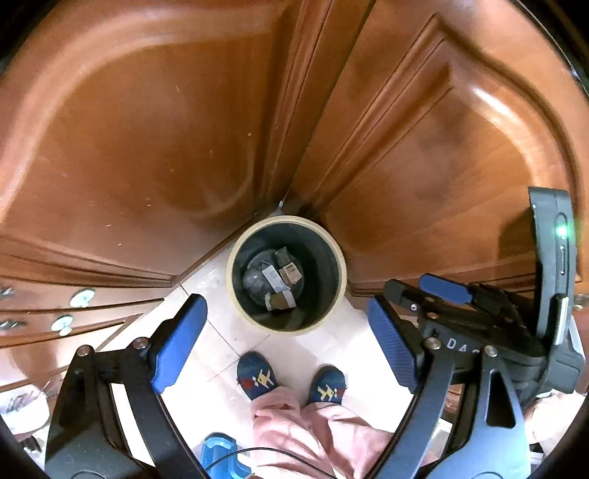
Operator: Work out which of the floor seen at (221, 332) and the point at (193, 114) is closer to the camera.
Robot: The point at (193, 114).
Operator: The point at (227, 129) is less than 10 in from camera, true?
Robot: Yes.
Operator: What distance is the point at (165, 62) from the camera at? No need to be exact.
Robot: 7 cm.
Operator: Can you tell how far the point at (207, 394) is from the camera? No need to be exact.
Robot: 55 cm.
